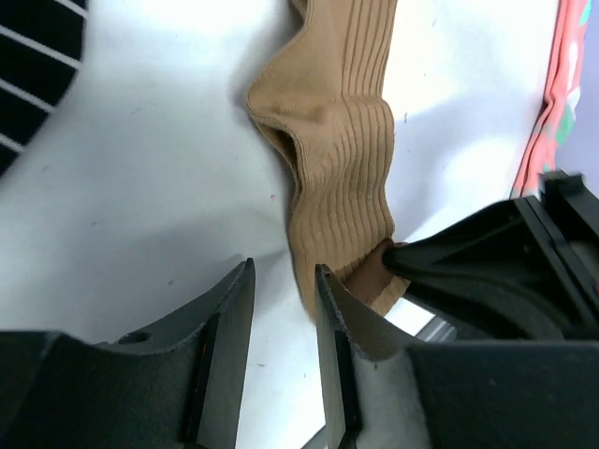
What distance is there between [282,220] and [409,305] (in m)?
0.166

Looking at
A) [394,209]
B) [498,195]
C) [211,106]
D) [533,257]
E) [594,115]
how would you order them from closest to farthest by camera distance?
1. [211,106]
2. [533,257]
3. [394,209]
4. [498,195]
5. [594,115]

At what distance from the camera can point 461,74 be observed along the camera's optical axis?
10.75 inches

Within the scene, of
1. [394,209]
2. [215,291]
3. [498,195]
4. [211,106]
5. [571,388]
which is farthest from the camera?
[498,195]

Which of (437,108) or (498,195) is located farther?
(498,195)

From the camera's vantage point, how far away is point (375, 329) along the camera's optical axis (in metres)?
0.082

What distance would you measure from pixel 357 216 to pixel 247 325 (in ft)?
0.312

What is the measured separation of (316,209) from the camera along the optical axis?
0.174 meters

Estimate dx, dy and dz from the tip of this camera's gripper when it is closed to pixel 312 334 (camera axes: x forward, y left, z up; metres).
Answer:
(0.052, -0.014, -0.042)

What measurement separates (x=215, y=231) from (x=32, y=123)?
6.8cm

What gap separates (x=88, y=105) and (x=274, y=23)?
7.9 cm

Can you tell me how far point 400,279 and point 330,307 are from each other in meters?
0.123

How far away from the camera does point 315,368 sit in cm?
21.1

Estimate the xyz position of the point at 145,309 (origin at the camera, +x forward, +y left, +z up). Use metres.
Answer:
(0.127, 0.053, -0.029)

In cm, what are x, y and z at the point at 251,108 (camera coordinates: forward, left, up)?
(13.6, 1.7, 4.4)

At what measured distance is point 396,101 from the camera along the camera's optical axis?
8.46 inches

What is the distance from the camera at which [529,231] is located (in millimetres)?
163

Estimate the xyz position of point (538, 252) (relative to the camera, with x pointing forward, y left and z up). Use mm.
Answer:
(152, -101, -11)

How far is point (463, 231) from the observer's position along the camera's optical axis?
0.202 meters

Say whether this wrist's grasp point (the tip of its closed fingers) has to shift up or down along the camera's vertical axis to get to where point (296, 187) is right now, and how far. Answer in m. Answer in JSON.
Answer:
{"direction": "up", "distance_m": 0.035}

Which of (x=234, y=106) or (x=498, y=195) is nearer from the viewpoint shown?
(x=234, y=106)

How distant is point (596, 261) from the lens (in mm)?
133

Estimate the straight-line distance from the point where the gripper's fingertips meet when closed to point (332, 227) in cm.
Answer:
4.5

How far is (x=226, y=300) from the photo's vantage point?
9.9 centimetres

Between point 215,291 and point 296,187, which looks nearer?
point 215,291

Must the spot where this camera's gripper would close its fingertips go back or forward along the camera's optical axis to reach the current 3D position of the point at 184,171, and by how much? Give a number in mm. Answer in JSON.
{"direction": "back", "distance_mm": 21}

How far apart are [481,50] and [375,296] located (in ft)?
0.744
